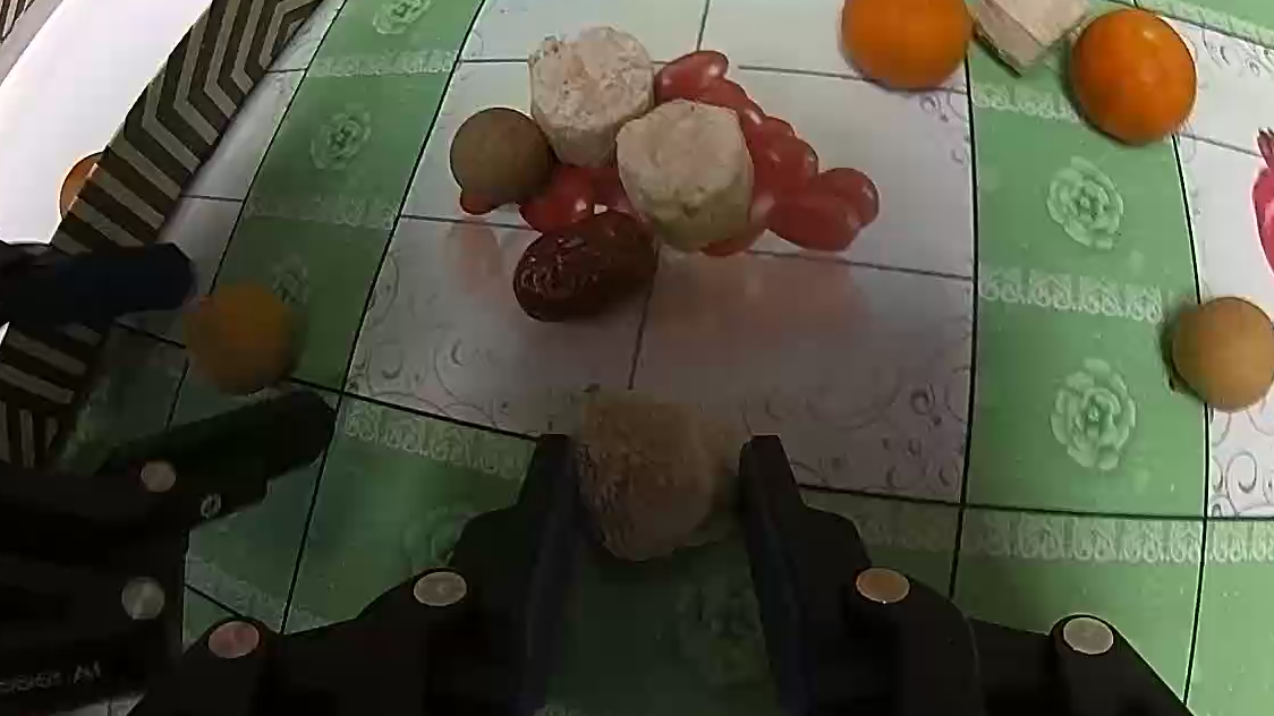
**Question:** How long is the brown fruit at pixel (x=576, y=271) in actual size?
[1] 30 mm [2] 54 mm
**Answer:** 1

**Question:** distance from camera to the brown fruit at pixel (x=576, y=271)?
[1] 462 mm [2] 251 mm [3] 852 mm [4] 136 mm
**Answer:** 4

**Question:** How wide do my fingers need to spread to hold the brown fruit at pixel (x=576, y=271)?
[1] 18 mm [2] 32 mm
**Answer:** 1

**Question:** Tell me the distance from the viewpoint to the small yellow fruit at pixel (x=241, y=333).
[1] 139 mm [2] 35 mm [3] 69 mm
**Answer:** 1

